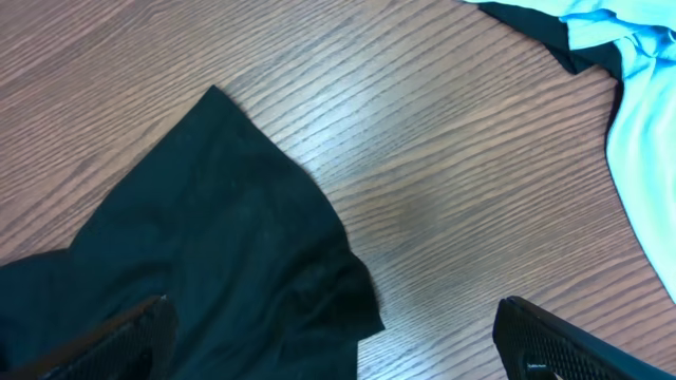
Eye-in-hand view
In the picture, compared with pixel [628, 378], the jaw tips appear higher.
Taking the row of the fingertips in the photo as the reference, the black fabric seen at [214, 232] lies above it.
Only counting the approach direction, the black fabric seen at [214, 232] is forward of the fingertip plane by 190 millimetres.
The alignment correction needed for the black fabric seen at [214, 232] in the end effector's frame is 109 millimetres left and 92 millimetres down.
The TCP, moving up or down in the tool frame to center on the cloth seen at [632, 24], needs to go 77 millimetres up.
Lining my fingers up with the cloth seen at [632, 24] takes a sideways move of 223 millimetres right.
